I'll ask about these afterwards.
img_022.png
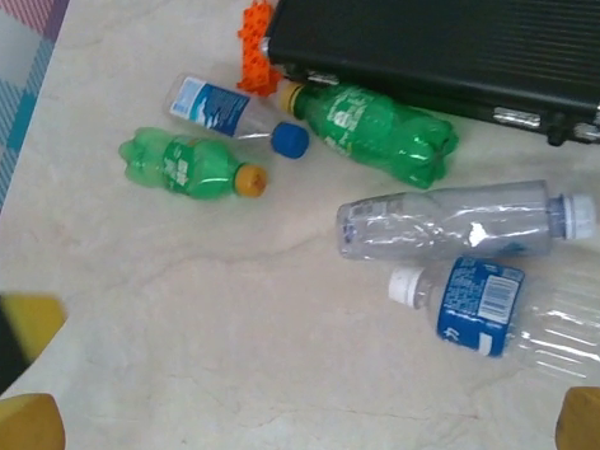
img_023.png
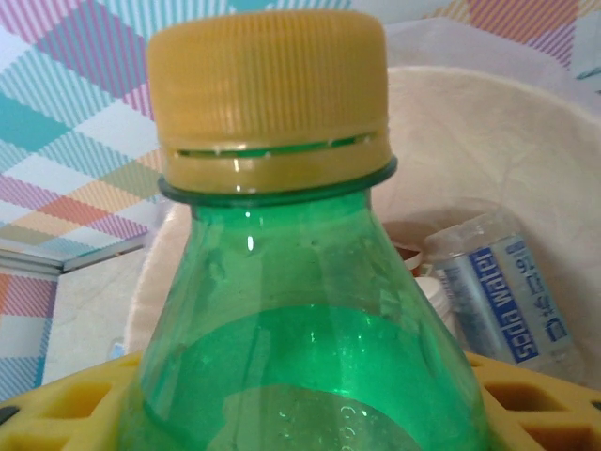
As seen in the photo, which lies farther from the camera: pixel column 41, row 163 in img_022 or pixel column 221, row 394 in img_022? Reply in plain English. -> Pixel column 41, row 163 in img_022 is deeper.
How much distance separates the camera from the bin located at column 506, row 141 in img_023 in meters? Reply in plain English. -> Around 0.181 meters.
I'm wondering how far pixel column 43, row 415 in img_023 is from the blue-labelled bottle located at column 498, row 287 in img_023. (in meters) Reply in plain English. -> Close to 0.251 meters.
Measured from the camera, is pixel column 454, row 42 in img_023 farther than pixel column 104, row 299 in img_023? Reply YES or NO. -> NO
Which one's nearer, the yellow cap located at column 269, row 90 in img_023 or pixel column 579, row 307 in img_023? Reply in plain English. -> That would be the yellow cap located at column 269, row 90 in img_023.
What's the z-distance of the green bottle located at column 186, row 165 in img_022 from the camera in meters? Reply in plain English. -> Close to 0.467 meters.
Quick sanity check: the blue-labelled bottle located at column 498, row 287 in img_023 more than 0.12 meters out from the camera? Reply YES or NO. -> YES
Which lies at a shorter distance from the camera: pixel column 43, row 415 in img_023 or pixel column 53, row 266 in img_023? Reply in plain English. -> Pixel column 43, row 415 in img_023 is nearer the lens.
